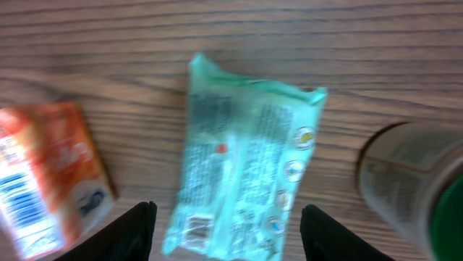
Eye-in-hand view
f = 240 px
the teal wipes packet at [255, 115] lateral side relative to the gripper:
Right.
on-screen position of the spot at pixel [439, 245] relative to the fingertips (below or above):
Below.
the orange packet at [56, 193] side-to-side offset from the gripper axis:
87 millimetres left.
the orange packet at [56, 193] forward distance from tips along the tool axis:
21 millimetres.
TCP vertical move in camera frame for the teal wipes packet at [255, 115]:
Up.
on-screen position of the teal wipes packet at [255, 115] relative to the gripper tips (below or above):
Above.
